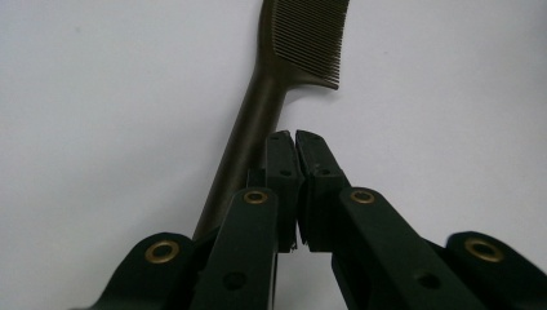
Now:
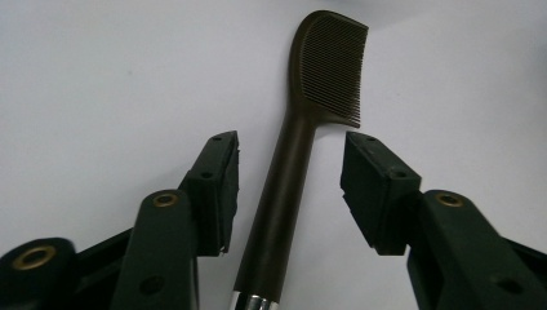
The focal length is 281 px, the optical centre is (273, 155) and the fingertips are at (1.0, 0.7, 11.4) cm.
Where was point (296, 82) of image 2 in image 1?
[266, 37]
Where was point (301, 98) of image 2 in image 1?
[271, 56]
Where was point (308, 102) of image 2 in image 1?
[280, 61]
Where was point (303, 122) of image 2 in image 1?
[272, 82]
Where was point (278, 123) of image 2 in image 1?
[246, 85]
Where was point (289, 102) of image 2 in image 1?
[258, 60]
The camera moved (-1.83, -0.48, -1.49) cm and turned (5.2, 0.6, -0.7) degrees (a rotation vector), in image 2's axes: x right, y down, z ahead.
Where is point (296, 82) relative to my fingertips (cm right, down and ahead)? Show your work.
Match in image 1: (266, 37)
Lens distortion: small
Corrected for the turn = (266, 37) rotated by (-5.2, -0.6, 0.7) degrees = (265, 66)
Disparity in x = 265 − 296 = -31 px
Pixels from centre = 265 − 273 = -8 px
Depth = (focal length × move right − pixels from centre × move ahead) / disparity = (281 × (-1.83) − (-8) × (-1.49)) / (-31) = (-514.23 − 11.92) / (-31) = -526.15 / (-31) = 17.0 cm
Right of the camera = (x − centre x) × depth / focal length = (296 − 273) × 17.0 / 281 = 1.4 cm
Down from the camera = (y − centre y) × depth / focal length = (82 − 155) × 17.0 / 281 = -4.4 cm
From the fingertips = (right, down, depth) − fingertips = (1.4, -4.4, 17.0) − (1.0, 0.7, 11.4) = (0.4, -5.1, 5.6) cm
Is that point where the fingertips would close? no
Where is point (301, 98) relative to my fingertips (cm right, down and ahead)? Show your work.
Match in image 1: (271, 56)
Lens distortion: small
Corrected for the turn = (271, 56) rotated by (-5.2, -0.6, 0.7) degrees = (269, 84)
Disparity in x = 269 − 301 = -32 px
Pixels from centre = 269 − 273 = -4 px
Depth = (focal length × move right − pixels from centre × move ahead) / disparity = (281 × (-1.83) − (-4) × (-1.49)) / (-32) = (-514.23 − 5.96) / (-32) = -520.19 / (-32) = 16.3 cm
Right of the camera = (x − centre x) × depth / focal length = (301 − 273) × 16.3 / 281 = 1.6 cm
Down from the camera = (y − centre y) × depth / focal length = (98 − 155) × 16.3 / 281 = -3.3 cm
From the fingertips = (right, down, depth) − fingertips = (1.6, -3.3, 16.3) − (1.0, 0.7, 11.4) = (0.6, -4.0, 4.9) cm
Is that point where the fingertips would close? no
